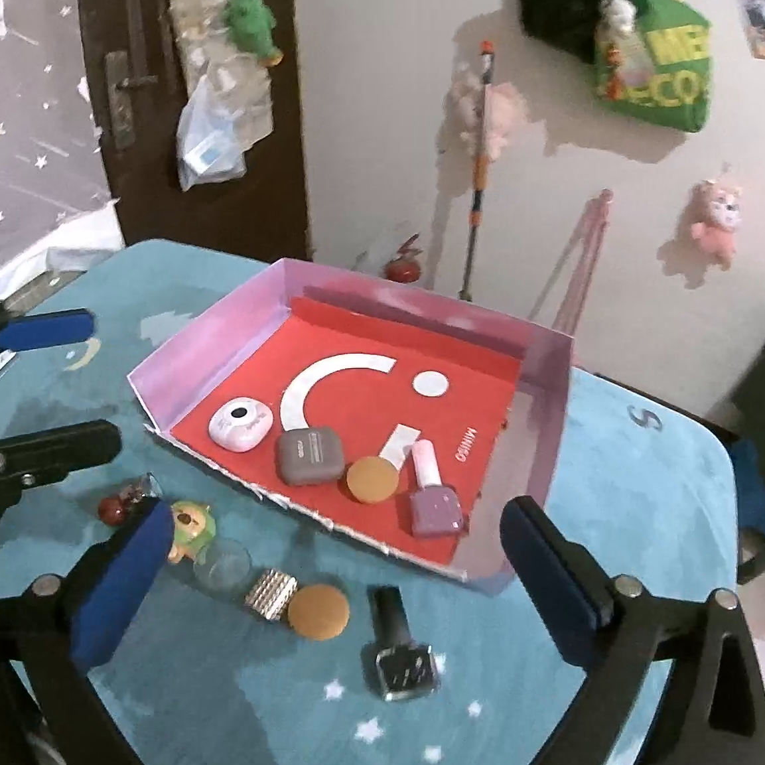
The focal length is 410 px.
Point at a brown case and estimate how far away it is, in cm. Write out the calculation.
Position in the image: (310, 456)
Opposite edges: (276, 458), (344, 454)
Span in the image = √((344 − 276)² + (458 − 454)²) = 68 px
Actual span ≈ 5.2 cm
Distance = focal length × actual span ÷ span in the image = 410 × 5.2 ÷ 68 = 31.4 cm
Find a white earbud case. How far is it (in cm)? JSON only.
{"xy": [240, 426], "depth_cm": 31.9}
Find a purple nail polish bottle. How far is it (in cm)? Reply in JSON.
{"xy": [434, 502], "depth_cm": 27.1}
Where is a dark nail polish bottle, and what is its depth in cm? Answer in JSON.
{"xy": [398, 645], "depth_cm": 20.5}
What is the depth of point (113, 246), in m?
0.794
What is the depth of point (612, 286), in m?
1.084
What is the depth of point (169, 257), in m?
0.613
